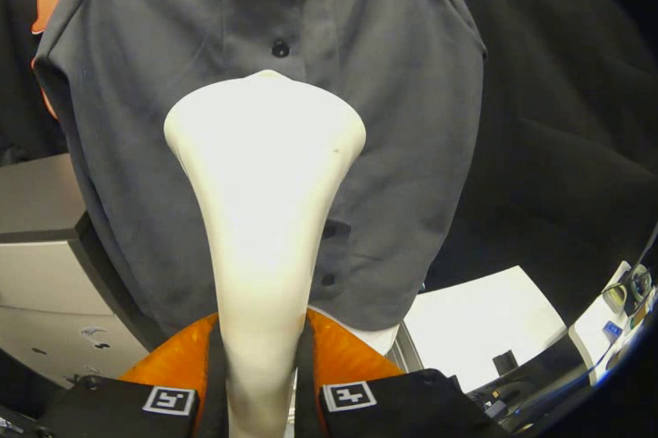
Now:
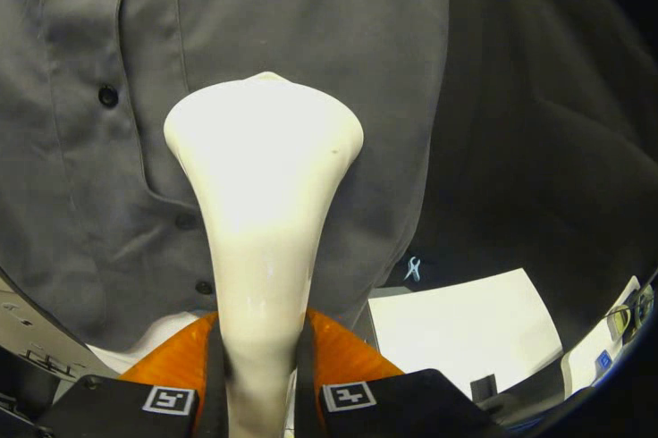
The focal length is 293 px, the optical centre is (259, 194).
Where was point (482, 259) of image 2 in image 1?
[481, 259]
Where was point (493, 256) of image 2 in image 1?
[491, 256]
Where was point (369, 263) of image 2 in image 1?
[430, 252]
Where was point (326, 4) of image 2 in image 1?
[422, 97]
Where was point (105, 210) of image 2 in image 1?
hidden
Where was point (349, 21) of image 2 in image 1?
[432, 108]
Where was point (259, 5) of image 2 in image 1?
[388, 95]
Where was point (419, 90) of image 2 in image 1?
[464, 148]
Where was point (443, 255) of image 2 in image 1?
[445, 261]
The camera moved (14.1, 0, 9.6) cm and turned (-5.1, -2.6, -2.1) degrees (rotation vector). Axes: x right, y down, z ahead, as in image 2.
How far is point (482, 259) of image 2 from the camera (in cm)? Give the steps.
In image 1: (481, 259)
Lens distortion: too large to triangulate
Estimated depth ≈ 93.4 cm
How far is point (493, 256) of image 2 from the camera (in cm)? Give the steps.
In image 1: (491, 256)
Lens distortion: too large to triangulate
Estimated depth ≈ 87.8 cm
